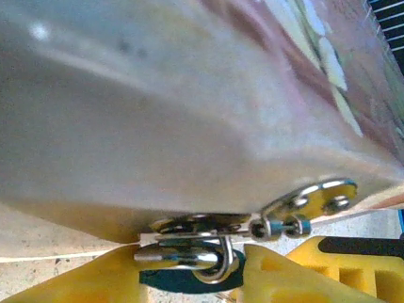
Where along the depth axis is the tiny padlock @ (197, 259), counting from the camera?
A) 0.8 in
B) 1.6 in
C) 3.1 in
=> C
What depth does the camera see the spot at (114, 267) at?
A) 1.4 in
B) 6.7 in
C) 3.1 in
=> C
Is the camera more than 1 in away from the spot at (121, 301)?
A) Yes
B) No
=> A
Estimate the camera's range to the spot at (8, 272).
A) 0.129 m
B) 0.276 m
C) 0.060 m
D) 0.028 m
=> A
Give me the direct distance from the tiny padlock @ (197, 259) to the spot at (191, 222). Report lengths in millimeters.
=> 8 mm
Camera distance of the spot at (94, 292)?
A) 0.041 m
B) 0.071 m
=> B
